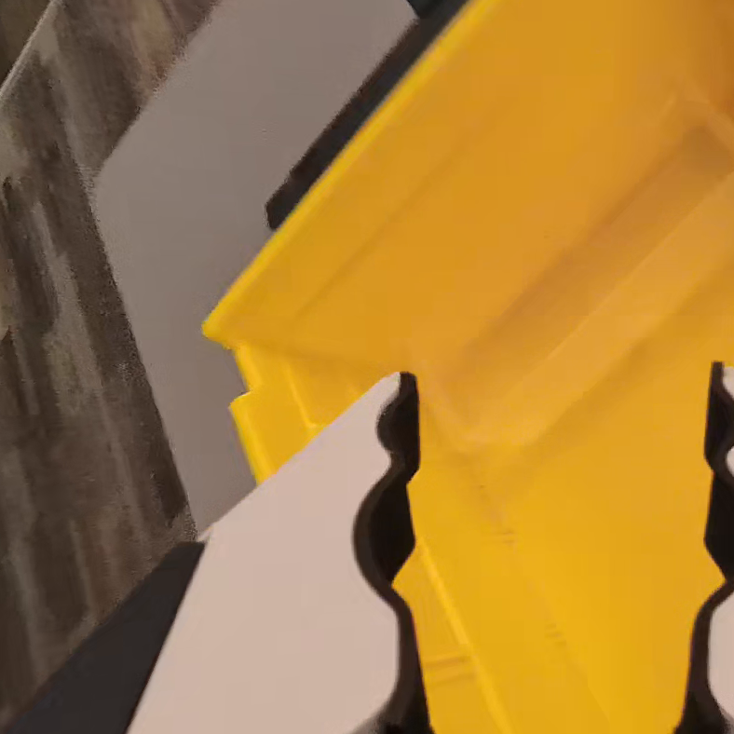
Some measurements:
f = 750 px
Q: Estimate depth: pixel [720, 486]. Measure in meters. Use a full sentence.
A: Pixel [720, 486] appears at a camera distance of 0.093 m.
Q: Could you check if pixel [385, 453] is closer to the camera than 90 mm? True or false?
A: false
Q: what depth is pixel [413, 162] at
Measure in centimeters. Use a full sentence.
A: Pixel [413, 162] appears at a camera distance of 26.0 cm.
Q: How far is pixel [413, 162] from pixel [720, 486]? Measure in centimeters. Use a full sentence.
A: distance from pixel [413, 162] to pixel [720, 486] is roughly 18.8 cm
